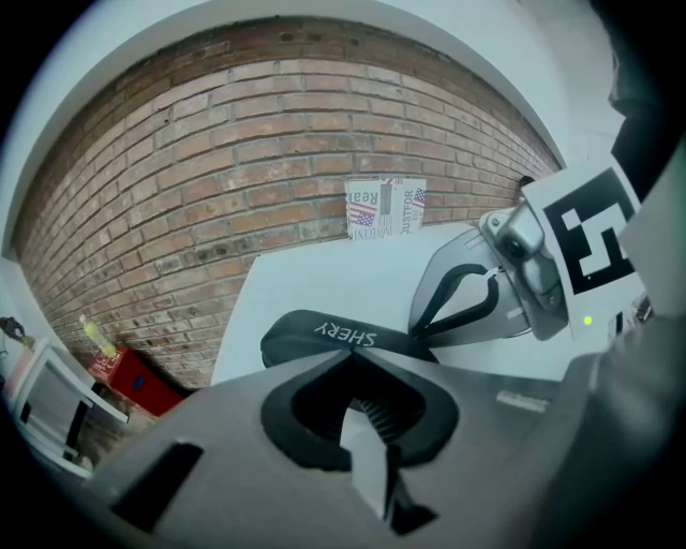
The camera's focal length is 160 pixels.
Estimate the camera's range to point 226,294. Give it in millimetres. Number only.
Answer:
451
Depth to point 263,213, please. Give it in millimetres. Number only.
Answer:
392
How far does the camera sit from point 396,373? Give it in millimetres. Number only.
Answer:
71
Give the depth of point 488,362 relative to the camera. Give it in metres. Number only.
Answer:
0.131
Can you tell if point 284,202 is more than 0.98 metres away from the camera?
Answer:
nope
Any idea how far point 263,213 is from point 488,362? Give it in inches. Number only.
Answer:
20.9
